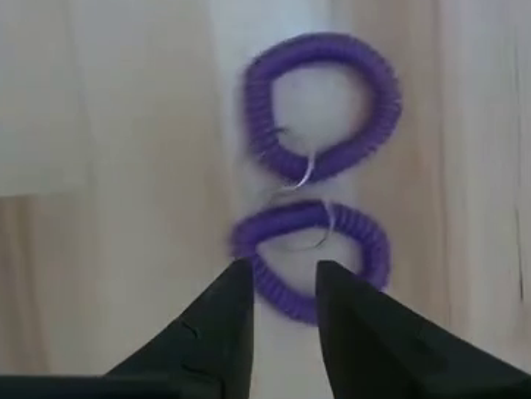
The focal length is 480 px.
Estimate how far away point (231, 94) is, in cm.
15.4
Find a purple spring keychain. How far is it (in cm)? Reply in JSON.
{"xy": [323, 47], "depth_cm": 15.6}
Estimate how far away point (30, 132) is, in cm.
14.6
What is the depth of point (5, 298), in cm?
15.1
